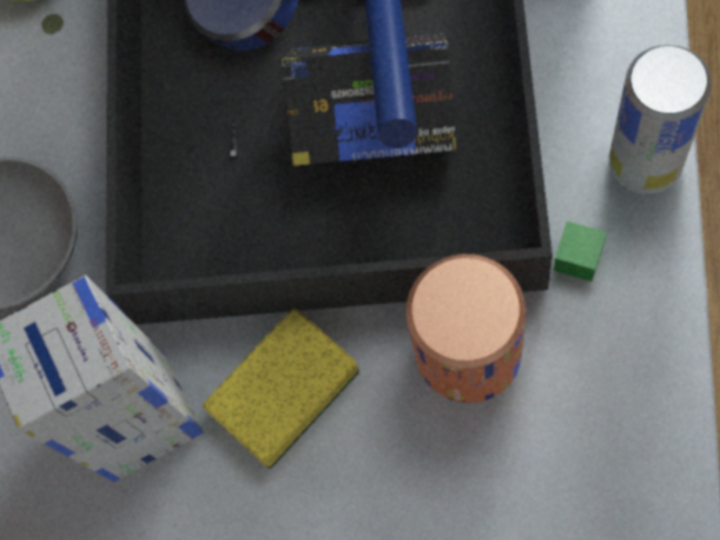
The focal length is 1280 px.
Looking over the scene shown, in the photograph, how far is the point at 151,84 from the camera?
0.991 metres

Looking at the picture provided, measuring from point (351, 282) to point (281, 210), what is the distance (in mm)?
108

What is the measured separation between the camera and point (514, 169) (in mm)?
939

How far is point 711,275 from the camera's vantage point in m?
1.786

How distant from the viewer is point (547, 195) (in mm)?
933

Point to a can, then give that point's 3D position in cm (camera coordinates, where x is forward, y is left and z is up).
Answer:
[467, 328], at (79.4, -6.7, -3.6)

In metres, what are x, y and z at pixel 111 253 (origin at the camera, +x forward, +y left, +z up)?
(0.872, 0.170, 0.011)

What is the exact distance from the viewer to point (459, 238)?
926 millimetres

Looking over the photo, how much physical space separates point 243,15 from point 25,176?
20.4cm

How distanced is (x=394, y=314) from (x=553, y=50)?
0.237 meters

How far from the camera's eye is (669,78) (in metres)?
0.807

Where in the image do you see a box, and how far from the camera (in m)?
(347, 101), 0.885 m

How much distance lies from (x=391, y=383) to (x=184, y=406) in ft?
0.478

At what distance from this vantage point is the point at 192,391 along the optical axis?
0.914 m

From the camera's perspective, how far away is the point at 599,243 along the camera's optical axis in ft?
2.913

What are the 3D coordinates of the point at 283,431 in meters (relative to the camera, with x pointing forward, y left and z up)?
(0.870, 0.052, -0.110)
